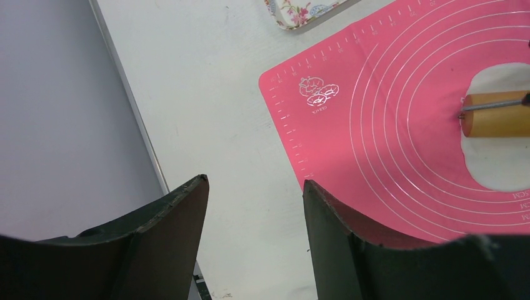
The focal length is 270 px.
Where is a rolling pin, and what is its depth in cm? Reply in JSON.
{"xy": [497, 119], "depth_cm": 23.6}
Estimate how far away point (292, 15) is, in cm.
31.7
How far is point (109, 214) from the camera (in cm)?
36.9
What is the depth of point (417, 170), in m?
0.290
